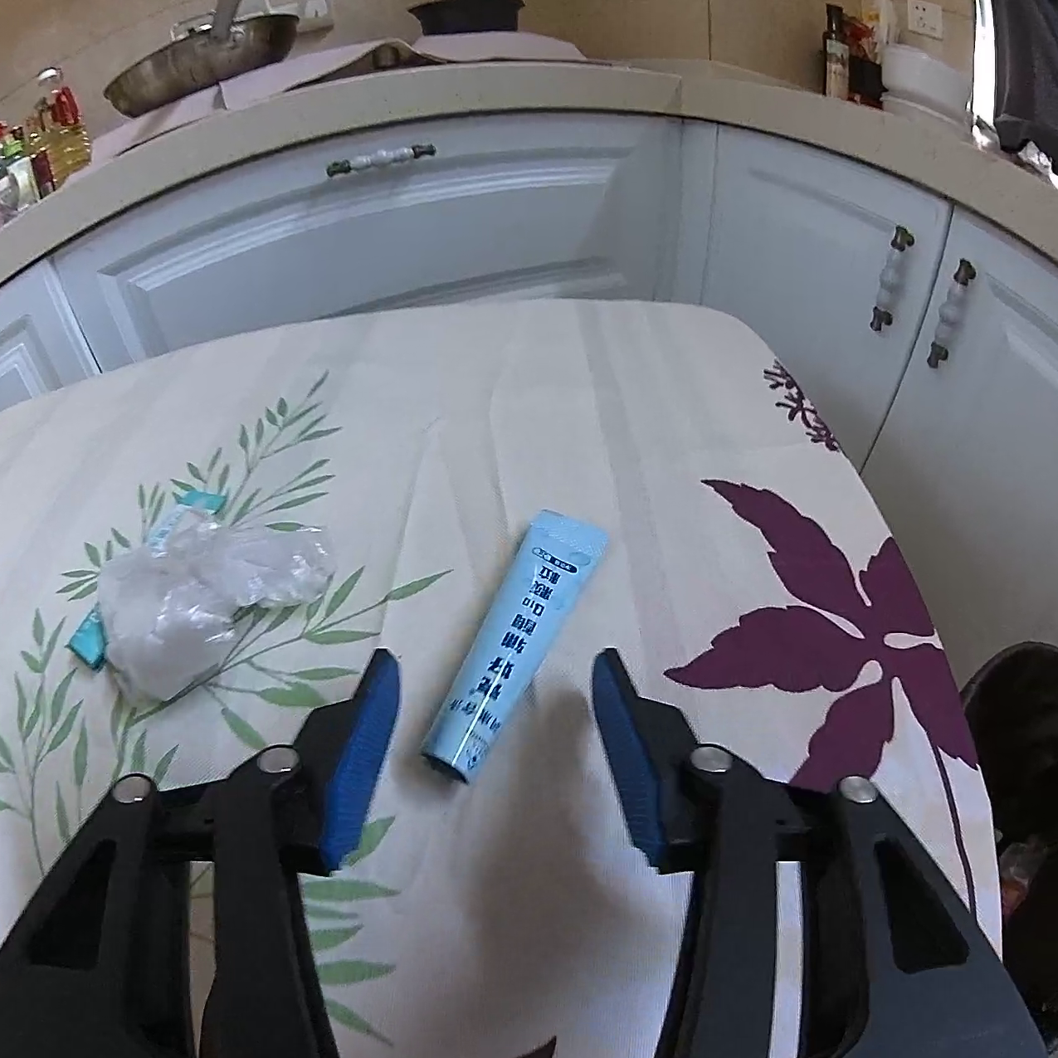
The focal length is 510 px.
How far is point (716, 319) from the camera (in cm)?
27.2
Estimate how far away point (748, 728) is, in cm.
11.8
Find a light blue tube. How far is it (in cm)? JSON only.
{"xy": [558, 556], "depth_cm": 15.0}
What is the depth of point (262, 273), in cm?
48.3
